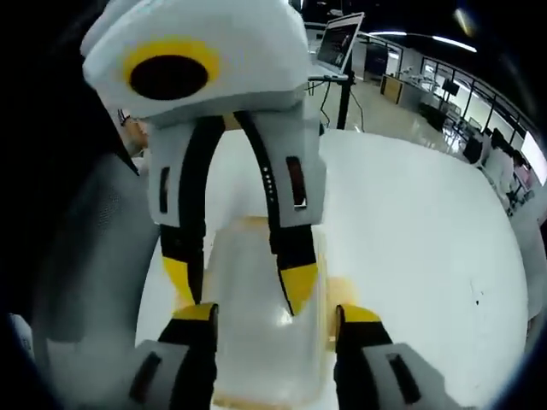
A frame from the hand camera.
What distance separates the container at (248, 282) from the camera in mm? Return JSON. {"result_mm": 213}
What distance separates point (238, 109) from the camera in mm? Return JSON. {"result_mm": 68}
What distance separates point (341, 311) from the camera in mm? Return JSON. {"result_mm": 96}
What distance separates point (217, 289) from the camera in mm? Return JSON. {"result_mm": 209}
